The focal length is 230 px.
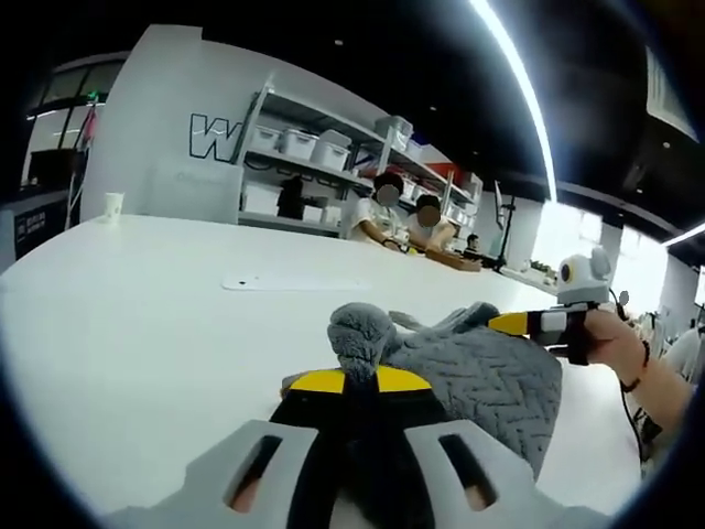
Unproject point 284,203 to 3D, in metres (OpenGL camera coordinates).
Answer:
(-0.739, 0.626, -2.267)

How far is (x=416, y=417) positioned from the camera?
0.218 feet

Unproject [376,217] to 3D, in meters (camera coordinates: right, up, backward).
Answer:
(0.148, 0.352, -1.737)

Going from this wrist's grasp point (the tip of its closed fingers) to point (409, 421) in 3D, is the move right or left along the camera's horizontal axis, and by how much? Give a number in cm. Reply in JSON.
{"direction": "right", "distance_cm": 2.0}

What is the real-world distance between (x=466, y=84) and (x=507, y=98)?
0.544 metres

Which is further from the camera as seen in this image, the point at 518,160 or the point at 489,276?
the point at 518,160

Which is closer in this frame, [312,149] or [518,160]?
[312,149]

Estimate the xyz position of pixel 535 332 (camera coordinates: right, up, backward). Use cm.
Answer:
(19.9, -7.5, -19.4)

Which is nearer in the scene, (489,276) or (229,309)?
(229,309)

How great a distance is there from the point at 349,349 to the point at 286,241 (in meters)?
0.658

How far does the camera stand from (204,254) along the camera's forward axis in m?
0.392

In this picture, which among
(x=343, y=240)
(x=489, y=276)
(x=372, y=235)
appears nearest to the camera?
(x=343, y=240)

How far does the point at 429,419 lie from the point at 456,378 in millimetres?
91

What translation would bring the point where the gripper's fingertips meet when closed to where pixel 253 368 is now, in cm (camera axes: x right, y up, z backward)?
(-8.1, -3.4, -3.8)

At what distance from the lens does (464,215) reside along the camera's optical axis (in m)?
4.133

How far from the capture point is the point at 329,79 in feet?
7.608

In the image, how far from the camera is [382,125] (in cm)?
260.2

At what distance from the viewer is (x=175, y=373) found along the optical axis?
0.395 ft

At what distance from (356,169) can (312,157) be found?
81.7 centimetres

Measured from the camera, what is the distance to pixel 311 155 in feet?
6.873

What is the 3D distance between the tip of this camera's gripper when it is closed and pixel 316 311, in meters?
0.184

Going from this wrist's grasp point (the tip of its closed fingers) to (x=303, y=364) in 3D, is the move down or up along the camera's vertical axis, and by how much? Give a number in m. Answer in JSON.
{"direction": "down", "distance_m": 0.038}

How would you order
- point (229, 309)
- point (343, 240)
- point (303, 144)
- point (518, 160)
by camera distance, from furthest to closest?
point (518, 160) > point (303, 144) > point (343, 240) > point (229, 309)

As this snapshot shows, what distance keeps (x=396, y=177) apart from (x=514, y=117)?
7.479 feet

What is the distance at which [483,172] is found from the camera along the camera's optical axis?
440.2 cm

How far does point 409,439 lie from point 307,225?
232.6cm

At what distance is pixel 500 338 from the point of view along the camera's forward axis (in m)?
0.193
